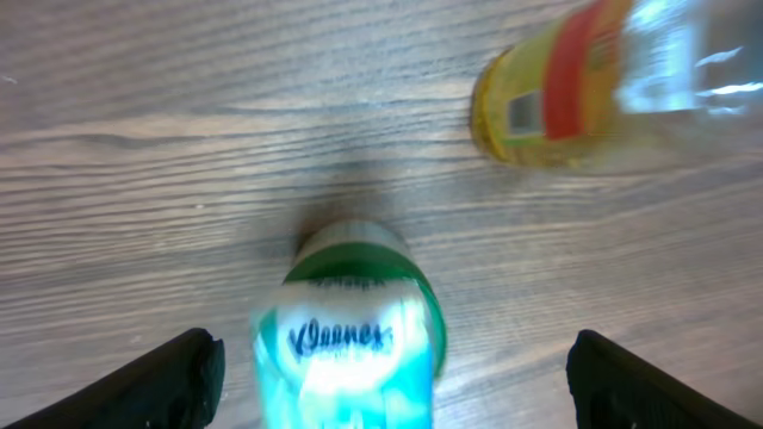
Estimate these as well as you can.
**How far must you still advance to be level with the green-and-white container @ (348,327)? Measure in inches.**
0.5

